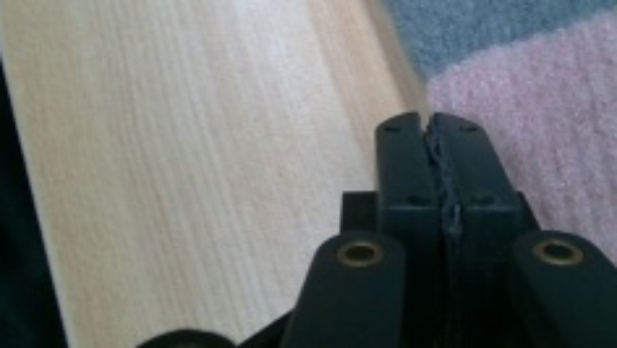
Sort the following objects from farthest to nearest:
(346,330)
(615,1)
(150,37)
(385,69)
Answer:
1. (150,37)
2. (385,69)
3. (615,1)
4. (346,330)

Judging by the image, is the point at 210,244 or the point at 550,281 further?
the point at 210,244

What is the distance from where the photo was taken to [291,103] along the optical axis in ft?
0.432

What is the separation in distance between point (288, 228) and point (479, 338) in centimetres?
6.1

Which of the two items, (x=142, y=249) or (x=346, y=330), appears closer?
(x=346, y=330)

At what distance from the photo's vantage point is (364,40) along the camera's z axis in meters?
0.127

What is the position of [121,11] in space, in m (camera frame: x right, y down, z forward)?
(-0.047, -0.042, 0.149)

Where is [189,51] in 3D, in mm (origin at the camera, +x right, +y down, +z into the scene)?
(-29, -30, 141)

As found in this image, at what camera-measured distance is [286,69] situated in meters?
0.133

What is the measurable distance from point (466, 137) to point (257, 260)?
0.062 metres

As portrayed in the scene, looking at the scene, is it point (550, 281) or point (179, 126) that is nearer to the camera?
point (550, 281)

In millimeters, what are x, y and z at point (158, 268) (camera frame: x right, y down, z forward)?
(-34, 21, 139)

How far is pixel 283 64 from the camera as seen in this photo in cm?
13.3

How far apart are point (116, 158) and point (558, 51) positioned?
105 millimetres

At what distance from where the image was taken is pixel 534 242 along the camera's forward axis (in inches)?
2.70

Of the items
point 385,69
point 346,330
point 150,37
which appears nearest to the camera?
point 346,330

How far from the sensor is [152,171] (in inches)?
5.59

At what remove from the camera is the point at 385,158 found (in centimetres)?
8.7

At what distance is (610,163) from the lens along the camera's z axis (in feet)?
0.289

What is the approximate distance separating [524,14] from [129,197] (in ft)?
0.328

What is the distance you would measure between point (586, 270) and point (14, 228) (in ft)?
0.483

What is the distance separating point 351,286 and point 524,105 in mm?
44

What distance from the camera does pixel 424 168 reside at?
8.3 centimetres
